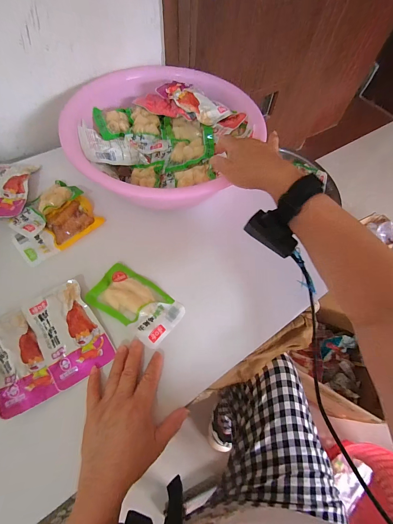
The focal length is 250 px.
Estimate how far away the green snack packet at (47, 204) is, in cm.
43.8
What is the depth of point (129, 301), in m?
0.377
